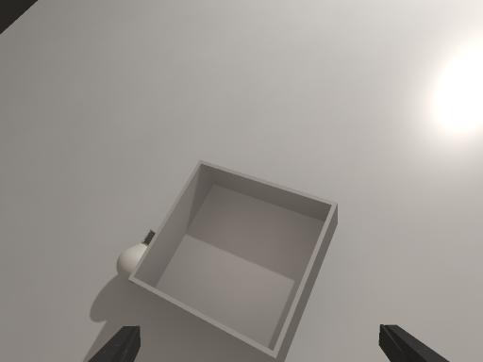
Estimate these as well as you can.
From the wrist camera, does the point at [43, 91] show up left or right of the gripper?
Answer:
Left.
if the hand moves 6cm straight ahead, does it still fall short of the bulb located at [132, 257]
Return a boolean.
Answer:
True
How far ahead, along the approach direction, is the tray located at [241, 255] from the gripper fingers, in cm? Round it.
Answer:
14cm.
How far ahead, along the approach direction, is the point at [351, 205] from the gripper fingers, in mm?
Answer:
141mm.
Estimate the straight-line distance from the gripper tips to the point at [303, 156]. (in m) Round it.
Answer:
0.19m.
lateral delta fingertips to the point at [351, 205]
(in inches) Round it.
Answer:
Right: 3in.
